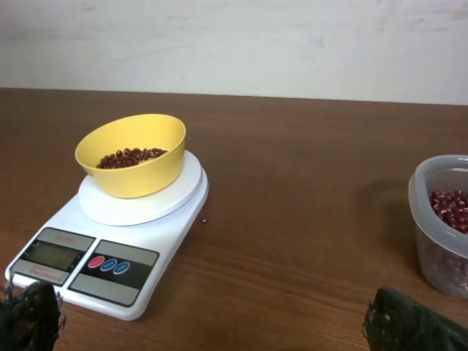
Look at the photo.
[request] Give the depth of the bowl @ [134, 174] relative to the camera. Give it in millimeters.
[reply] The camera is 310 millimeters from the bowl @ [134, 174].
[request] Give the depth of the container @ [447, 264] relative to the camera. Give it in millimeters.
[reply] The camera is 239 millimeters from the container @ [447, 264].
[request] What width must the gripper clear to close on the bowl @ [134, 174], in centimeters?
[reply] My estimate is 11.5 centimeters.
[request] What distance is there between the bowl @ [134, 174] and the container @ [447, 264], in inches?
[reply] Just about 10.5 inches.
